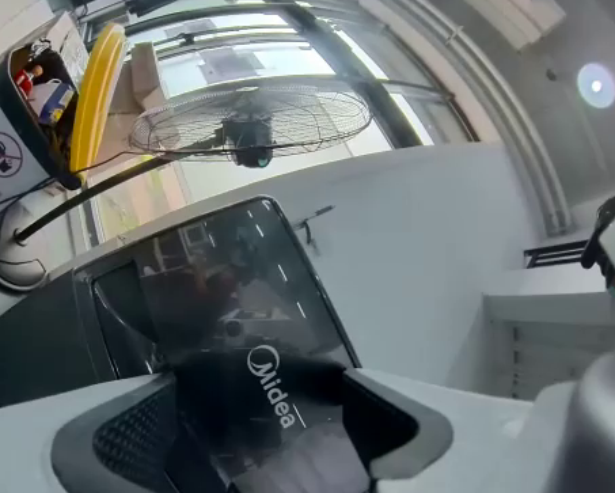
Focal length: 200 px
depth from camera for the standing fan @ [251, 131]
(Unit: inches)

25.6 inches.

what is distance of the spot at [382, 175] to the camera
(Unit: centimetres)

118.4 centimetres.

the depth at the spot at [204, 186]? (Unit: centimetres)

115.9 centimetres.

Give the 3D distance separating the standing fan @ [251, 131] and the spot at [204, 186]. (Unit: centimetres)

68.0 centimetres.

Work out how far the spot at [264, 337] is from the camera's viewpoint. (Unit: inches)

4.0 inches.

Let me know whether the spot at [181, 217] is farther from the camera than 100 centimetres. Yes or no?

No.

